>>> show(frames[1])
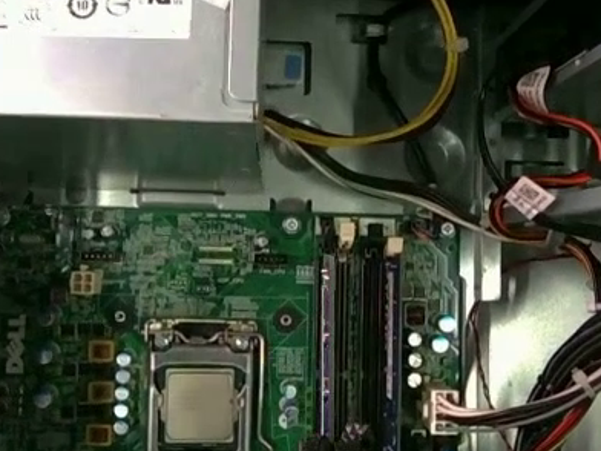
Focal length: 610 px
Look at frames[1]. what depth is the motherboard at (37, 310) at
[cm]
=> 27.3 centimeters
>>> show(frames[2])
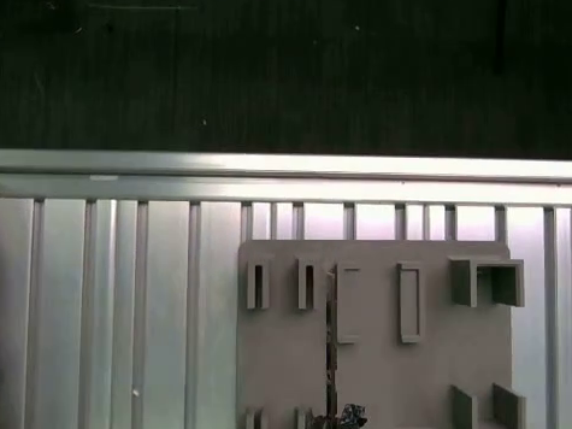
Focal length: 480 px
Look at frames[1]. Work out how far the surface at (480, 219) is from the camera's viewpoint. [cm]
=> 27.1 centimeters
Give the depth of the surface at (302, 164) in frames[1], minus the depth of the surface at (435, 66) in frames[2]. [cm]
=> -91.7 centimeters
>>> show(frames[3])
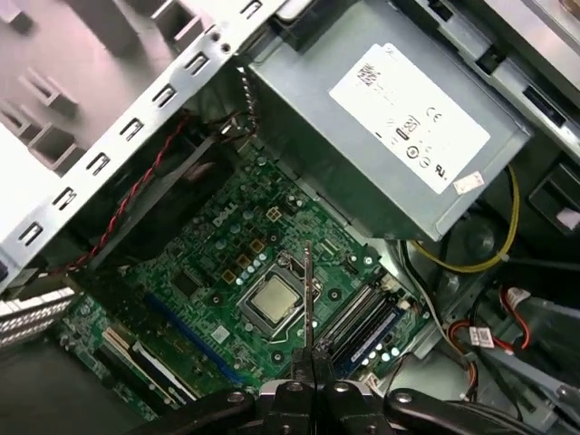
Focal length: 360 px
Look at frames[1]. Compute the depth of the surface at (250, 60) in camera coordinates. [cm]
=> 14.1 centimeters
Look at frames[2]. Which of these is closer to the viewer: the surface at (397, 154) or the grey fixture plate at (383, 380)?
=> the grey fixture plate at (383, 380)
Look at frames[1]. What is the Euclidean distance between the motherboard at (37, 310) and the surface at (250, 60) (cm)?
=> 18.7 centimeters
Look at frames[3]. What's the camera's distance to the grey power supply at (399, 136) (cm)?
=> 18.7 centimeters
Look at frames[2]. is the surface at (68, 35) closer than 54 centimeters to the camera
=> no
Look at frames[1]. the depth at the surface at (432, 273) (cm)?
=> 28.4 centimeters
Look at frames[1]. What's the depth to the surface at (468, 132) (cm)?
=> 30.0 centimeters
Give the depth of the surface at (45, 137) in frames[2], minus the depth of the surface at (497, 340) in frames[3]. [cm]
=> 92.8 centimeters
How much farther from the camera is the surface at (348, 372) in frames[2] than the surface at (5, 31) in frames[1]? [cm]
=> 21.1 centimeters
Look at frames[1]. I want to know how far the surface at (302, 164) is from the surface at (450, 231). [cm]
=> 7.6 centimeters
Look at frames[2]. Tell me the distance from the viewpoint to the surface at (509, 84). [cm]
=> 121.1 centimeters
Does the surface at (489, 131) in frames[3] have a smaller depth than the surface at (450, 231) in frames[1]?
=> yes
